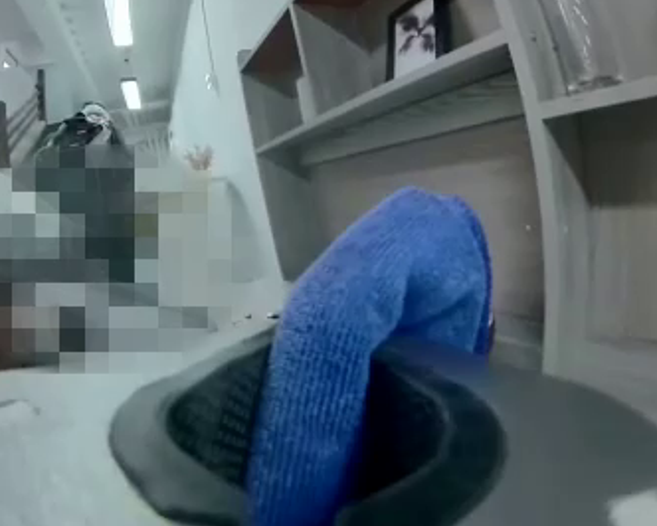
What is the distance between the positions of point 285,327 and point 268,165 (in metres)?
0.683

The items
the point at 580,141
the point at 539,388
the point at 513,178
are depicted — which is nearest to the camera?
the point at 539,388

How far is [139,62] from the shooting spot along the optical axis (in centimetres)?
274.5

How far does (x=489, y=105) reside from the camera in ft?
1.006

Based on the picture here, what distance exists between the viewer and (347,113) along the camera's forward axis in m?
0.375

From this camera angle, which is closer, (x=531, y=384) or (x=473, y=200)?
(x=531, y=384)

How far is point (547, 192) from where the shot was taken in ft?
0.660

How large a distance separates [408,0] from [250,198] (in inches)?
48.42

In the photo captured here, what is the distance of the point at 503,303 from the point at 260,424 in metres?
0.439

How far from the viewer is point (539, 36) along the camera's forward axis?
0.179 metres

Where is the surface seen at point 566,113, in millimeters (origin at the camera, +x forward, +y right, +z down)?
(163, 174, -95)

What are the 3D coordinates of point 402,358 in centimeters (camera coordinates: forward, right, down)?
(8.7, 2.1, 2.8)

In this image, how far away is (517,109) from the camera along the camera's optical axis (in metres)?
0.284

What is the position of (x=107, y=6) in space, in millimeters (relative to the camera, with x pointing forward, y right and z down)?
(1339, -1689, -1785)

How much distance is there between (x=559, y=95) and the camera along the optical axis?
20.4 centimetres

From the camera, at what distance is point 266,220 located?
52.46 inches

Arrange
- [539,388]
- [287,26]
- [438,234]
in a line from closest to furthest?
1. [539,388]
2. [438,234]
3. [287,26]

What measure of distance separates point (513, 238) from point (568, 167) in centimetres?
16.8

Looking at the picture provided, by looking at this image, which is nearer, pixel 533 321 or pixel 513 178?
pixel 513 178

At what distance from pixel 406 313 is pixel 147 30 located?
12.031 feet

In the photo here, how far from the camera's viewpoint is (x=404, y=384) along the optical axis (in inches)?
3.16

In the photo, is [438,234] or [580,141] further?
[580,141]

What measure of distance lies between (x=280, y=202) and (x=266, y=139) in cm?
16.5
